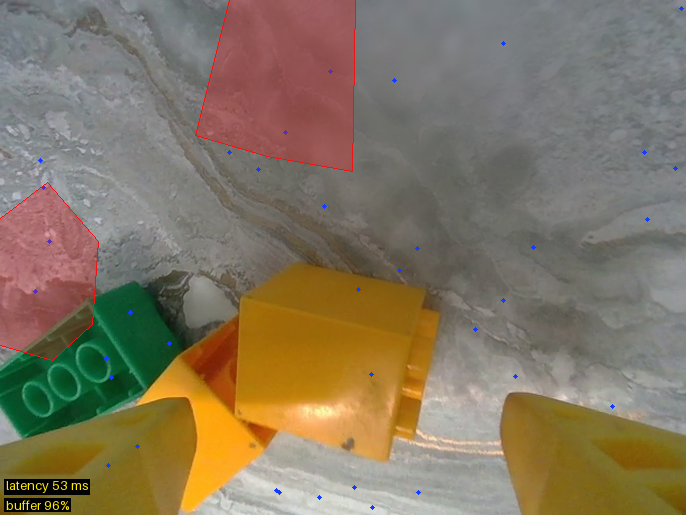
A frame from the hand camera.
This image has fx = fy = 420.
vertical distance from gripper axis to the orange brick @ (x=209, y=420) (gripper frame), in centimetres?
0.9 cm down
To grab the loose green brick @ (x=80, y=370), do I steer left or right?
left
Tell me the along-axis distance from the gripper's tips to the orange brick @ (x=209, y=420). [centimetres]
0.8 cm
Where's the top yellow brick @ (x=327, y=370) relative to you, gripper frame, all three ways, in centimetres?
0.5 cm left; 1.1 cm up; 0.2 cm forward
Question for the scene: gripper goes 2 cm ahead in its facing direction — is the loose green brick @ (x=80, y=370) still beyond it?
yes
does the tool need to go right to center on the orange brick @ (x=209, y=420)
no
